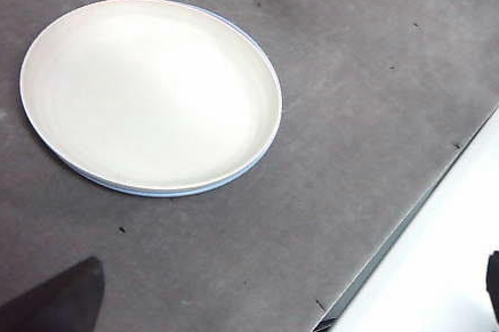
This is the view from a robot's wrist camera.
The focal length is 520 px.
the white plate seen at x=147, y=92 sideways distance from gripper	left by 13.0cm
